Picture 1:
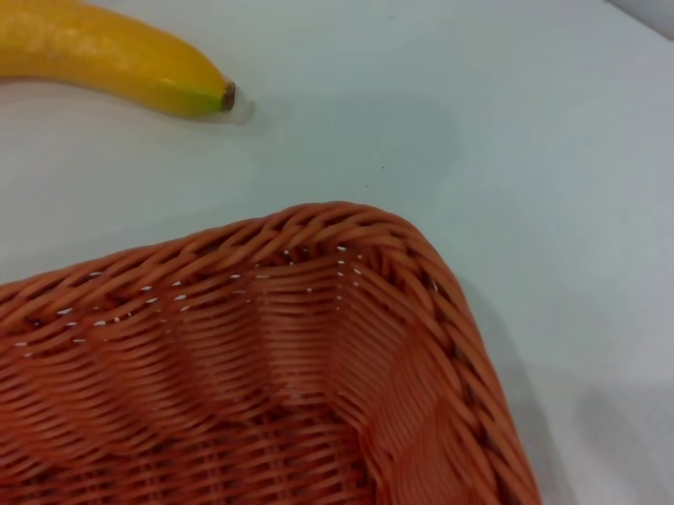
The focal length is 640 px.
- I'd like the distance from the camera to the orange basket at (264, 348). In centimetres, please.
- 20.9 cm.
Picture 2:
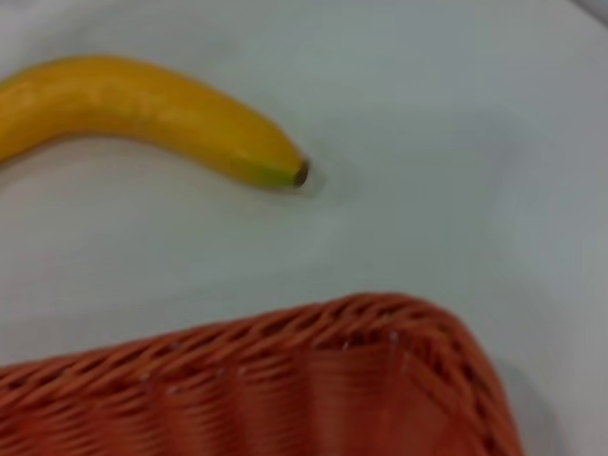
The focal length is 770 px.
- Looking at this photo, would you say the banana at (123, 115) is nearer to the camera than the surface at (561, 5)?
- Yes.
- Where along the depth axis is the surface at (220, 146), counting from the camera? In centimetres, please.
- 34.1 cm.
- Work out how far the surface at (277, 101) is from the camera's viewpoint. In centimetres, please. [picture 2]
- 39.1 cm.
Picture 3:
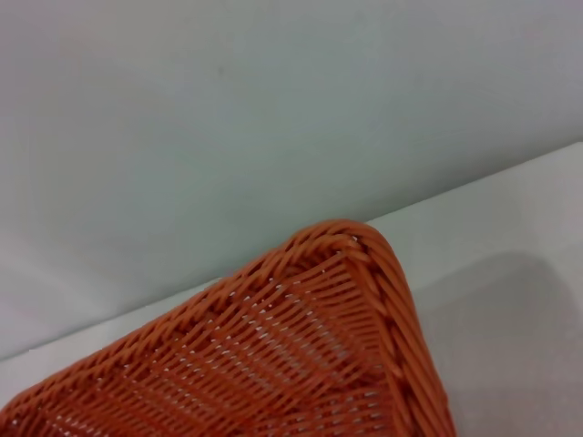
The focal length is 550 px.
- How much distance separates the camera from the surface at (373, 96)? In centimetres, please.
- 34.6 cm.
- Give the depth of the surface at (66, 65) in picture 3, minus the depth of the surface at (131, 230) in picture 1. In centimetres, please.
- 5.7 cm.
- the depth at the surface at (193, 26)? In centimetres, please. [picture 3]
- 30.6 cm.
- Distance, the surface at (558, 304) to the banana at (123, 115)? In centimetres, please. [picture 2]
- 20.7 cm.
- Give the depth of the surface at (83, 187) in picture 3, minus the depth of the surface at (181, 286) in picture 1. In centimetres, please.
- 22.7 cm.
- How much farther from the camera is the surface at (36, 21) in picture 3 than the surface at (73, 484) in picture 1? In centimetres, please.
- 8.8 cm.
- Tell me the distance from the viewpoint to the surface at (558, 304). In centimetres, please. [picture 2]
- 32.0 cm.
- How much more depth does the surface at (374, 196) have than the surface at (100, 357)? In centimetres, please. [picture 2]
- 11.1 cm.
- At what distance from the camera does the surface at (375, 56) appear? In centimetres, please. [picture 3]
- 32.3 cm.
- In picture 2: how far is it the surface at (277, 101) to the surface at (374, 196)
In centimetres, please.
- 7.6 cm.
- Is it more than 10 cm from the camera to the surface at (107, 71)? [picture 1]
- Yes.
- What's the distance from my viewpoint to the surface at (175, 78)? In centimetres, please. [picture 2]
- 35.3 cm.
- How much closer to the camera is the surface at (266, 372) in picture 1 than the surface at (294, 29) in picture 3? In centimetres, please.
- 9.3 cm.
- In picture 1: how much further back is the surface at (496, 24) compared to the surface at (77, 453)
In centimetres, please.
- 10.0 cm.
